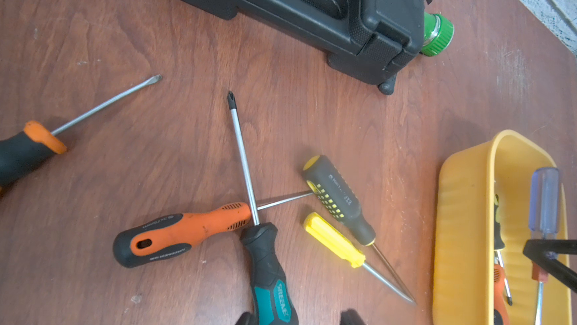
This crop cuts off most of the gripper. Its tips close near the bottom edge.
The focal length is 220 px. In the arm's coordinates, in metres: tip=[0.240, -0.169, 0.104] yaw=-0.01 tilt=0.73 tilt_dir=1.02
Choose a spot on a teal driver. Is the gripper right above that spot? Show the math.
Teal driver: at (275, 307)
Going straight down, the gripper lands at: (259, 281)
Gap right in the picture ≈ 0.011 m
Gap up in the picture ≈ -0.016 m
Picture right, in the arm's axes = (cos(yaw), sin(yaw)) = (cos(-0.01), sin(-0.01)) = (1.000, -0.010)
Picture up, in the arm's axes = (-sin(yaw), cos(yaw)) = (0.010, 1.000)
Move = gap right × picture right + gap up × picture up = 0.011 × (1.000, -0.010) + (-0.016) × (0.010, 1.000) = (0.011, -0.016) m
Goal = tip + move = (0.240, -0.169) + (0.011, -0.016) = (0.251, -0.185) m
Length of the move = √(0.011² + (-0.016)²) = 0.019 m
Lined up (within 0.02 m)? 0.019 < 0.02, so yes
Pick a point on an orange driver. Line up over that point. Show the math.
Orange driver: at (180, 231)
Going straight down, the gripper lands at: (259, 281)
Gap right in the picture ≈ -0.051 m
Gap up in the picture ≈ 0.033 m
Picture right, in the arm's axes = (cos(yaw), sin(yaw)) = (cos(-0.01), sin(-0.01)) = (1.000, -0.010)
Picture up, in the arm's axes = (-sin(yaw), cos(yaw)) = (0.010, 1.000)
Move = gap right × picture right + gap up × picture up = -0.051 × (1.000, -0.010) + 0.033 × (0.010, 1.000) = (-0.051, 0.034) m
Goal = tip + move = (0.240, -0.169) + (-0.051, 0.034) = (0.189, -0.135) m
Length of the move = √((-0.051)² + 0.034²) = 0.061 m
Lined up before moving (within 0.02 m)? 0.061 ≥ 0.02, so no
